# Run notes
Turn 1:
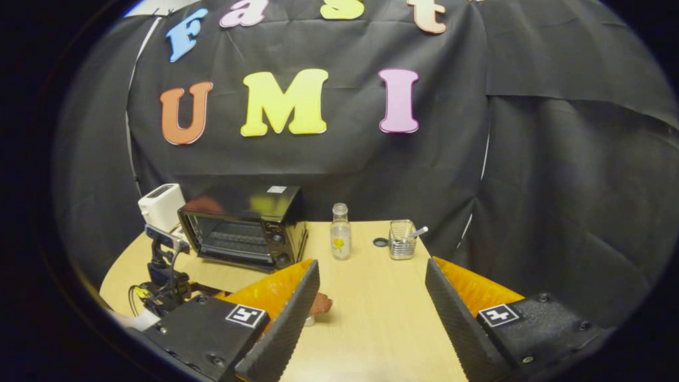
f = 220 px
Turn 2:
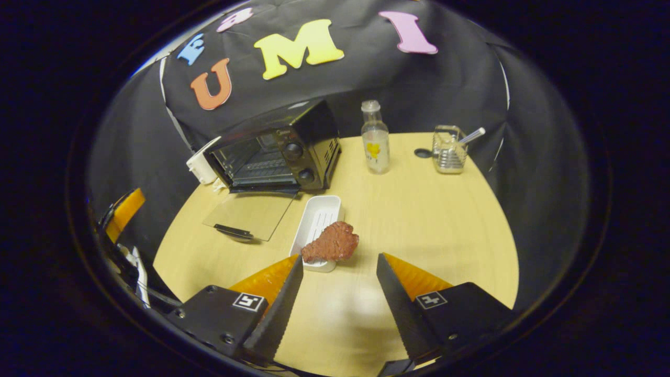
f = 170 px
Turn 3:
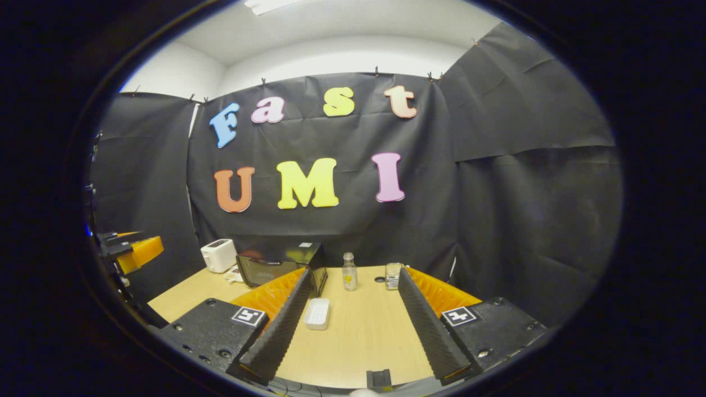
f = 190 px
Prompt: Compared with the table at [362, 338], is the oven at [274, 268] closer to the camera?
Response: no

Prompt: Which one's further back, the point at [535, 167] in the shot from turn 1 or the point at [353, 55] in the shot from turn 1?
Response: The point at [353, 55] in the shot from turn 1 is further.

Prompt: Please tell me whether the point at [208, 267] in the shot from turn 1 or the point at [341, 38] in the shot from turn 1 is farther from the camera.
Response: The point at [341, 38] in the shot from turn 1 is the more distant one.

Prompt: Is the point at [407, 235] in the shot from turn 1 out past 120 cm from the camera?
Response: no

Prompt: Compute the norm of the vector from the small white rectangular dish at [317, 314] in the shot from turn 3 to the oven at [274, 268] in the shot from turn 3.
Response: roughly 26.6 cm

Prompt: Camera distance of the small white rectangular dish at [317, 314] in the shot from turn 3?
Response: Maybe 48.5 cm.

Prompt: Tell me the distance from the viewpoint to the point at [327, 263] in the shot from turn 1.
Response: About 61.5 cm.

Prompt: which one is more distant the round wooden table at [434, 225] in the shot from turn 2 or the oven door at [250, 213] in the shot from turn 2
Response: The oven door is farther.

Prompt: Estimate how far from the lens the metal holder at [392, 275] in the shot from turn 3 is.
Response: Its depth is about 68.2 cm.

